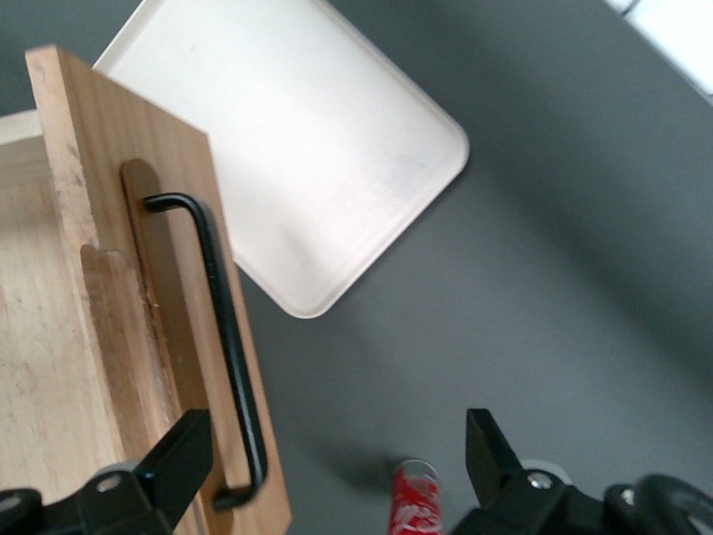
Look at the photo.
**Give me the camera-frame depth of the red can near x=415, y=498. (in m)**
0.423 meters

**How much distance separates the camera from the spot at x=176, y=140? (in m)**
0.289 meters

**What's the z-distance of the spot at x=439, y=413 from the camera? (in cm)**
48.1 centimeters

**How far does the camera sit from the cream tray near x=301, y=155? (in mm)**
476 millimeters

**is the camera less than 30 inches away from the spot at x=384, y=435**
yes

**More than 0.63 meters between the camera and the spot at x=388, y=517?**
no

